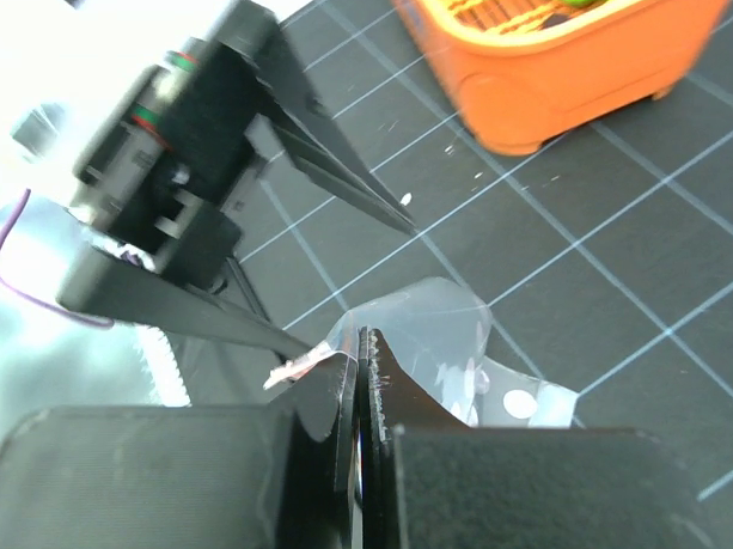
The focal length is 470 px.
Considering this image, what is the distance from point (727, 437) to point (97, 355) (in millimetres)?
612

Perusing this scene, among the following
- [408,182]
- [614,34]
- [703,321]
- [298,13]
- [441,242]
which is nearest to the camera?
[614,34]

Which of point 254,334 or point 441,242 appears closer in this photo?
point 254,334

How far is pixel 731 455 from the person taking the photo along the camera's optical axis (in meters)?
0.348

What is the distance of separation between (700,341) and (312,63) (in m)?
0.549

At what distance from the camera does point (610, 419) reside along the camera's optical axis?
0.378 metres

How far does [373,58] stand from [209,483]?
2.133ft

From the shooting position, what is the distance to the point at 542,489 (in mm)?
30

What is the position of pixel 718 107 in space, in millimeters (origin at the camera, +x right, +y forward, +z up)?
(349, 460, 166)

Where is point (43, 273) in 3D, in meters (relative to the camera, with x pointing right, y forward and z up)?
(-0.422, 0.607, 0.002)

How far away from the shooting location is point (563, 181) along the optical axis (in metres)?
0.472

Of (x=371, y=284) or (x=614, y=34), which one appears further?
(x=371, y=284)

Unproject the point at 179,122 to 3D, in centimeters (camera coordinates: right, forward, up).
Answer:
(-6.7, 16.9, 5.5)

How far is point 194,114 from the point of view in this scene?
0.566 feet

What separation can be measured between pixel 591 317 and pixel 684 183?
16.2cm

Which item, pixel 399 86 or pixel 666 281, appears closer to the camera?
pixel 666 281

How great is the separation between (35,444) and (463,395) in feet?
1.321

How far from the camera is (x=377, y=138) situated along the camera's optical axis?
0.556m

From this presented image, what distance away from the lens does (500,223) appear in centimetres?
47.2

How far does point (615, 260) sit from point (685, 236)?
65 mm

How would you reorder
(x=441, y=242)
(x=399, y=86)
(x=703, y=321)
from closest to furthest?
(x=703, y=321) < (x=441, y=242) < (x=399, y=86)

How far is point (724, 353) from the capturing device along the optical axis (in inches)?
14.79

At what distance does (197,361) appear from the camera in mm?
494
